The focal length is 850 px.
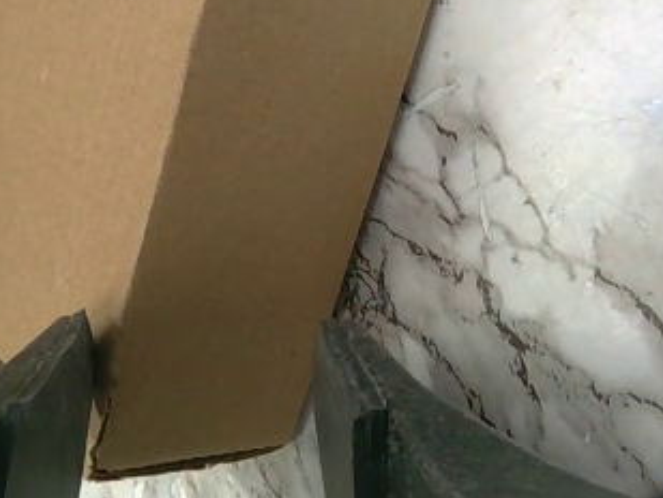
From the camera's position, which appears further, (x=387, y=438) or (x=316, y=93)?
(x=316, y=93)

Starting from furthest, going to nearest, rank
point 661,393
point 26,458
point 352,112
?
point 352,112
point 661,393
point 26,458

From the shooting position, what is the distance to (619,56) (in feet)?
0.467

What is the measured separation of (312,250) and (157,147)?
0.040 m

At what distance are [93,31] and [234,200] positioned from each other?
1.63 inches

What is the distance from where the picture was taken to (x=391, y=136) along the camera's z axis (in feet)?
0.567

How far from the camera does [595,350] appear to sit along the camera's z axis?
14.4 centimetres

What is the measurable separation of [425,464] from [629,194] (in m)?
0.075

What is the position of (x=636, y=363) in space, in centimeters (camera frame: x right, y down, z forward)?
(4.8, 1.8, 13.9)

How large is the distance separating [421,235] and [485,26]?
0.134ft

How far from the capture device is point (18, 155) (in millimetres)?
169

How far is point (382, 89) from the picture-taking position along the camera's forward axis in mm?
162

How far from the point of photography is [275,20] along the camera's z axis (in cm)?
14.0

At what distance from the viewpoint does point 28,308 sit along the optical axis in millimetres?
164

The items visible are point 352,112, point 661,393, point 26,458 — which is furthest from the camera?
point 352,112

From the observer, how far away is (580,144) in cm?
14.6

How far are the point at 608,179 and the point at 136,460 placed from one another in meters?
0.095

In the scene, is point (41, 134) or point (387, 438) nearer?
point (387, 438)

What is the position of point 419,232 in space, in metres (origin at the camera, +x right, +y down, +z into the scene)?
(0.017, -0.003, 0.167)

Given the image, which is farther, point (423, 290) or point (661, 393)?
point (423, 290)

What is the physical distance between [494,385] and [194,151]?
68 mm

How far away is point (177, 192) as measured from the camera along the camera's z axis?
13.9 centimetres

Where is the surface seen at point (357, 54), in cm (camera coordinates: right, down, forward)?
(0.4, -3.5, 15.4)
